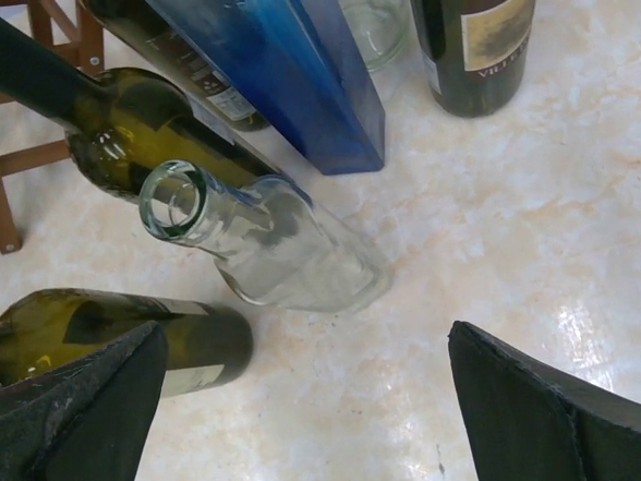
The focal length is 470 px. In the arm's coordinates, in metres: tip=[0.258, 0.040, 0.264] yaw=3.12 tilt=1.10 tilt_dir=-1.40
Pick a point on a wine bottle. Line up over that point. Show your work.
Wine bottle: at (472, 32)
Where the gripper would land: (417, 347)
Gap right in the image ~ 0.056 m
Gap up in the image ~ 0.176 m
Image right, in the arm's axes = (cos(yaw), sin(yaw)) = (cos(3.12), sin(3.12)) = (-1.000, 0.022)
Image up, in the arm's axes = (-sin(yaw), cos(yaw)) = (-0.022, -1.000)
Move = gap right * image right + gap up * image up = 0.056 * (-1.000, 0.022) + 0.176 * (-0.022, -1.000) = (-0.060, -0.175) m
Target = tip + move = (0.258, 0.040) + (-0.060, -0.175) = (0.198, -0.135) m
Length of the move = sqrt((-0.060)**2 + (-0.175)**2) = 0.185 m
Lined up before the move (within 0.02 m)? 0.185 >= 0.02, so no
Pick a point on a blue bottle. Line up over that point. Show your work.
Blue bottle: at (277, 44)
Where the gripper would land: (417, 347)
Gap right in the image ~ -0.034 m
Gap up in the image ~ 0.141 m
Image right, in the arm's axes = (cos(yaw), sin(yaw)) = (cos(3.12), sin(3.12)) = (-1.000, 0.022)
Image up, in the arm's axes = (-sin(yaw), cos(yaw)) = (-0.022, -1.000)
Move = gap right * image right + gap up * image up = -0.034 * (-1.000, 0.022) + 0.141 * (-0.022, -1.000) = (0.031, -0.142) m
Target = tip + move = (0.258, 0.040) + (0.031, -0.142) = (0.289, -0.102) m
Length of the move = sqrt(0.031**2 + (-0.142)**2) = 0.145 m
Lined up before the move (within 0.02 m)? 0.145 >= 0.02, so no
